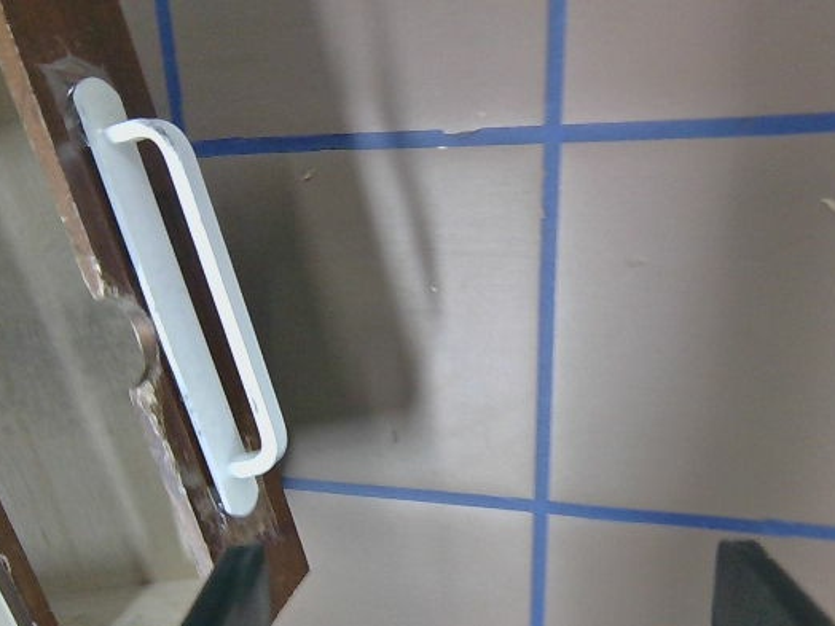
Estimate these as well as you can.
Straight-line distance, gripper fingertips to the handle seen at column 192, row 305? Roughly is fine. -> 21 centimeters
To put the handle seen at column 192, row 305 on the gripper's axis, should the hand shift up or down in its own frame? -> up
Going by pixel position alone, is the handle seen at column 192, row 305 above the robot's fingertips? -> yes
